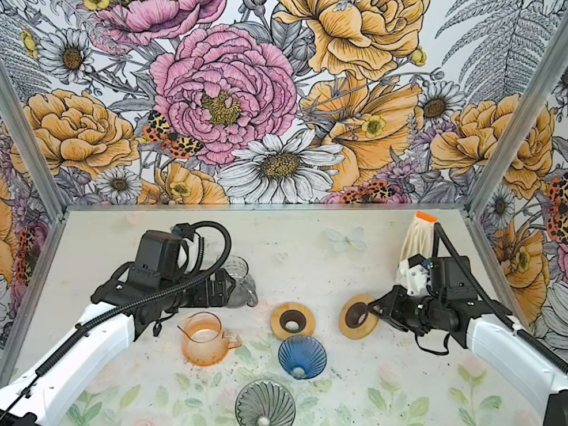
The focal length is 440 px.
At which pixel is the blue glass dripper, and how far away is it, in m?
(297, 354), 0.909 m
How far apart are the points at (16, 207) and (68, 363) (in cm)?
72.0
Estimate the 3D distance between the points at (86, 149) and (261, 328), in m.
0.64
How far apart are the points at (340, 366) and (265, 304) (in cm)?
22.2
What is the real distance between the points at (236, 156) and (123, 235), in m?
0.37
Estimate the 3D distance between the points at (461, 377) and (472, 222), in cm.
51.6
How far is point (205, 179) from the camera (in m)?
1.21
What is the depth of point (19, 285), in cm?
108.0
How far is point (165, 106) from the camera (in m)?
1.04
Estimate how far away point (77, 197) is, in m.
1.26
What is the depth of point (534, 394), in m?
0.51
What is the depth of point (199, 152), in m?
1.14
